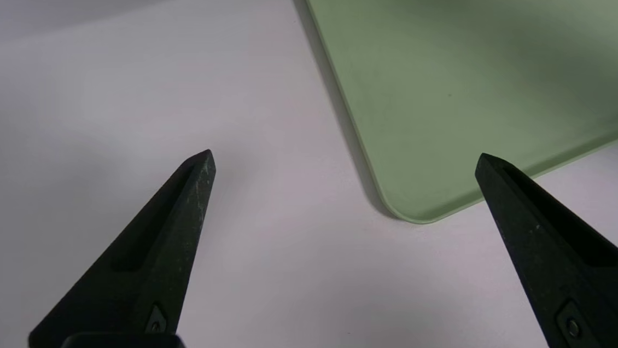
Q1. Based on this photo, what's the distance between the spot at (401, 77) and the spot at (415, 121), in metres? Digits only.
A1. 0.037

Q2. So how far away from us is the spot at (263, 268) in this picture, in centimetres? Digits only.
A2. 25.3

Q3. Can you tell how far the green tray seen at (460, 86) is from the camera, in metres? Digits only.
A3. 0.284

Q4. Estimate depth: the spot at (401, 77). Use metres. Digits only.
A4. 0.278

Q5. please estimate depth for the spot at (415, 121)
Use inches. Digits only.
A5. 10.9

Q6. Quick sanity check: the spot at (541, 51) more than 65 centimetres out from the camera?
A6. nope

